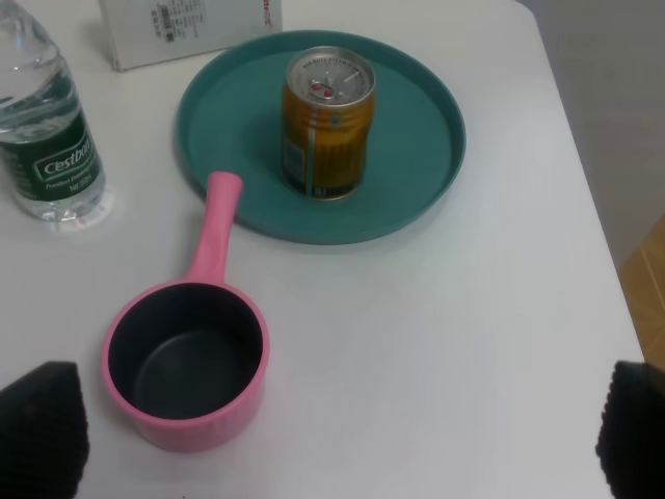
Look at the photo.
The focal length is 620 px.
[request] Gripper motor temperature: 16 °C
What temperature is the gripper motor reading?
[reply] The gripper motor is reading 16 °C.
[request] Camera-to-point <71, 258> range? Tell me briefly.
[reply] Maybe 42.6cm.
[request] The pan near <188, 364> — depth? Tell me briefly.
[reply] Roughly 38.2cm.
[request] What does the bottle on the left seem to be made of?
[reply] It seems to be made of clear plastic.
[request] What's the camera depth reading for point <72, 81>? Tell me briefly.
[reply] Maybe 38.0cm.
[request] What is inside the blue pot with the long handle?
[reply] The pot is pink, and it's empty.
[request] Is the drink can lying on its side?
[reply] No, the can is standing upright.
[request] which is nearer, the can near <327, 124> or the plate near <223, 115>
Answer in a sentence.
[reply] The closer one is the can.
